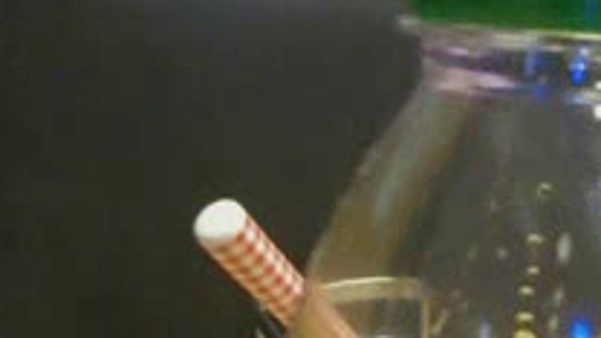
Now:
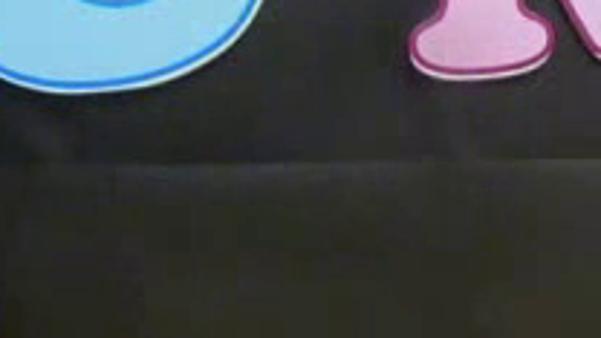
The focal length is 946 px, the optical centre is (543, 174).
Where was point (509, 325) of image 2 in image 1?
[73, 210]
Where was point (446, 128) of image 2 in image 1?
out of view
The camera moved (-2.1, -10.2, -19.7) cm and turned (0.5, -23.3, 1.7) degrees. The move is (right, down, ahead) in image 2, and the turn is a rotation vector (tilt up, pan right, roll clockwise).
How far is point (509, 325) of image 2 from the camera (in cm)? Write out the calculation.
In image 1: (73, 210)
Lens distortion: too large to triangulate
Estimated depth ≈ 72.6 cm
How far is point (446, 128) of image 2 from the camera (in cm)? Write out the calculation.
In image 1: out of view, so can't triangulate
Estimated depth ≈ 70.4 cm
